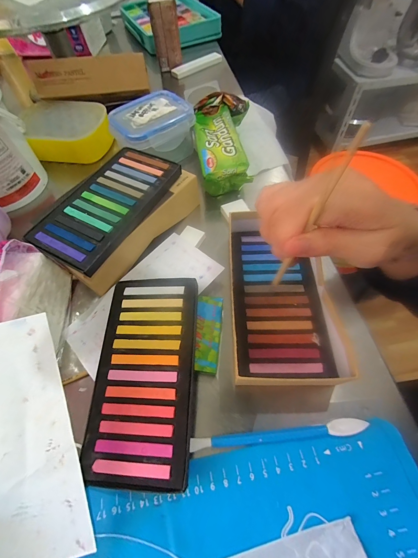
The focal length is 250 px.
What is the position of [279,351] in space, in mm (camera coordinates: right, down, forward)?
(61, 63, 214)

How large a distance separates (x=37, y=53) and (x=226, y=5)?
622 millimetres

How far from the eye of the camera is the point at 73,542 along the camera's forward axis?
0.513 ft

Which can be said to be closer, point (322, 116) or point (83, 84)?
point (83, 84)

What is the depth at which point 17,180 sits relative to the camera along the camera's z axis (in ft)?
1.030

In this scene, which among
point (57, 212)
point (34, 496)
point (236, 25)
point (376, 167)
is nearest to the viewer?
point (34, 496)

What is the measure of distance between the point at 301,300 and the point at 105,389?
0.189 metres

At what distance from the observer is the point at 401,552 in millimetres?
158

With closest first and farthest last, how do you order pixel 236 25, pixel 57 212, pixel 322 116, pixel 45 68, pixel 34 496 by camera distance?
pixel 34 496, pixel 57 212, pixel 45 68, pixel 236 25, pixel 322 116

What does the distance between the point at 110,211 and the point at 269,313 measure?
185 millimetres

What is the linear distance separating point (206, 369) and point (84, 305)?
14.8 cm

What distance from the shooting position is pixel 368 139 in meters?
1.453

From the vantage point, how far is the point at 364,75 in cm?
114.0

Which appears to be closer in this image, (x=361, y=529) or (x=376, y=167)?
(x=361, y=529)

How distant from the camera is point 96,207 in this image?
0.249 meters

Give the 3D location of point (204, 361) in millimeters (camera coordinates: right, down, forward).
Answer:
(-4, 71, 210)

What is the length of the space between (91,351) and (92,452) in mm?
80

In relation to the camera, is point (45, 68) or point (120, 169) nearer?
point (120, 169)

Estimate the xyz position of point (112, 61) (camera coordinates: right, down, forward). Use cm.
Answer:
(-14.2, -32.2, 36.4)

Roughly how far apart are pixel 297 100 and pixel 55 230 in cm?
145.2

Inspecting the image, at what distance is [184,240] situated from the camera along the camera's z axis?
0.276 meters

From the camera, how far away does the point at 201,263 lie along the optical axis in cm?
25.6

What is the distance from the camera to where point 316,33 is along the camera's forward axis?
879mm
